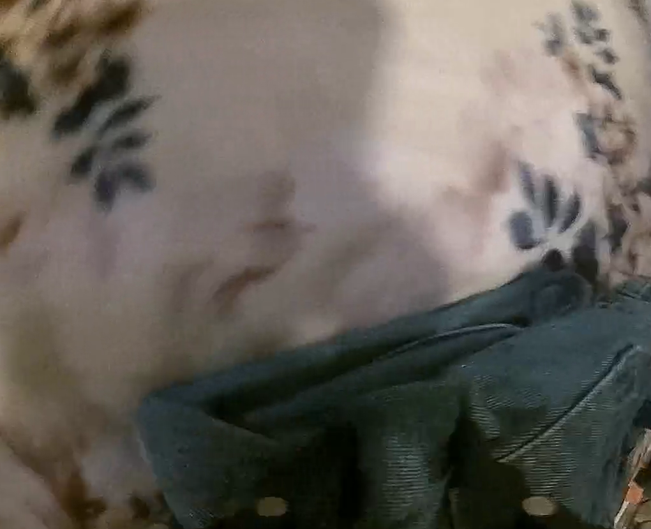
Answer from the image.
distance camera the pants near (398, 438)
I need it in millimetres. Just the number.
89

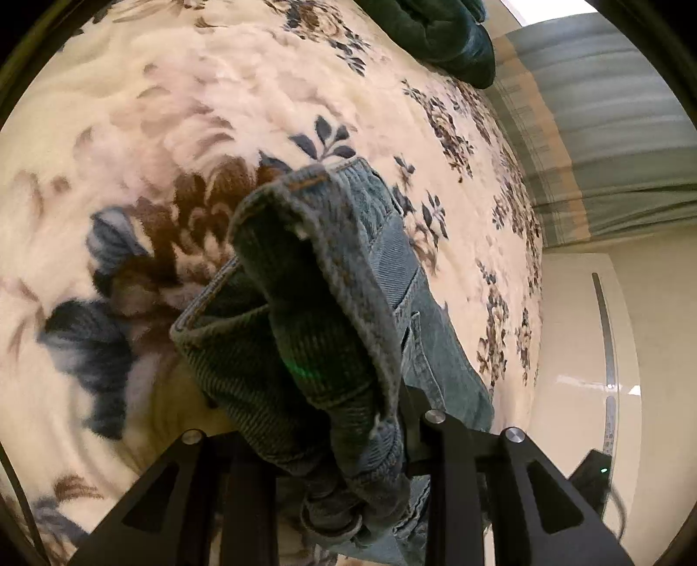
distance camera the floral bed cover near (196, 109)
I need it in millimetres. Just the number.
128

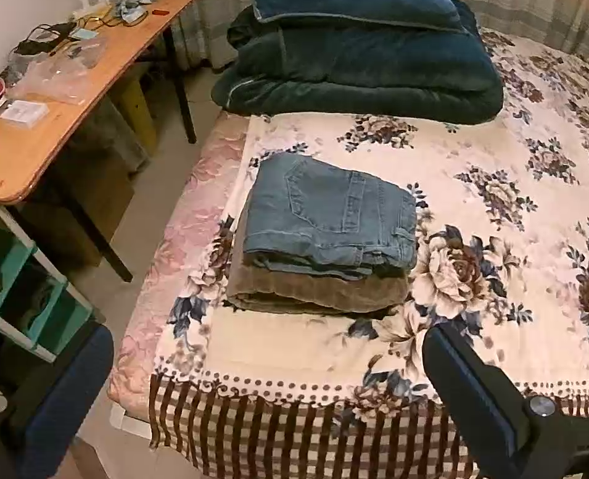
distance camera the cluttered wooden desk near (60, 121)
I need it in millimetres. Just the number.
811

